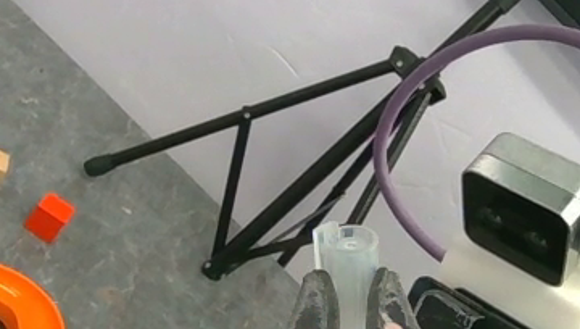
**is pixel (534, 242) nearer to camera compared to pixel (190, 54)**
Yes

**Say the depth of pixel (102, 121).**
Roughly 777 mm

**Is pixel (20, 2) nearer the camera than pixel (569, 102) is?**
No

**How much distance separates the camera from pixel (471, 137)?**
Roughly 744 mm

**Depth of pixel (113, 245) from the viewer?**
Roughly 622 mm

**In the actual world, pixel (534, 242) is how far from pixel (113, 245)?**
Roughly 464 mm

